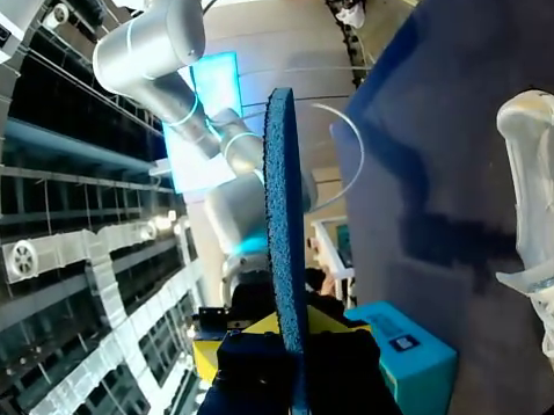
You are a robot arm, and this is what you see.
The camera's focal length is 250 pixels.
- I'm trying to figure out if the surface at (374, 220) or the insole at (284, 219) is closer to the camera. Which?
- the insole at (284, 219)
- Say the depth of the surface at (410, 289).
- 50cm
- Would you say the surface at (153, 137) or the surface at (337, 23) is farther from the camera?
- the surface at (153, 137)
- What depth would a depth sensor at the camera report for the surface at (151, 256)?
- 532cm
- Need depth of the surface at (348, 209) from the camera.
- 94cm
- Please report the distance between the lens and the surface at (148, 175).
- 582cm
